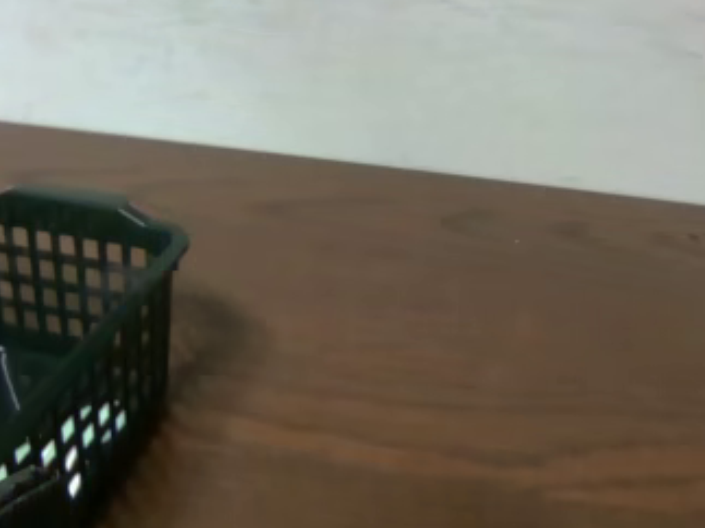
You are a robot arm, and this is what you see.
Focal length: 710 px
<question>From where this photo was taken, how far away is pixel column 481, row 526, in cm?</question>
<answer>29.6 centimeters</answer>
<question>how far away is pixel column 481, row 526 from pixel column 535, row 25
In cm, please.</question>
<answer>37.8 centimeters</answer>
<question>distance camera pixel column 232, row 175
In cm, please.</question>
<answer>58.5 centimeters</answer>
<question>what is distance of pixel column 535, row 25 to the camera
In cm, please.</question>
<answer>52.4 centimeters</answer>
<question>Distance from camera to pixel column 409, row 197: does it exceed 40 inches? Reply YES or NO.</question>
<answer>NO</answer>
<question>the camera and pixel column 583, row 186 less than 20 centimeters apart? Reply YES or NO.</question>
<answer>NO</answer>
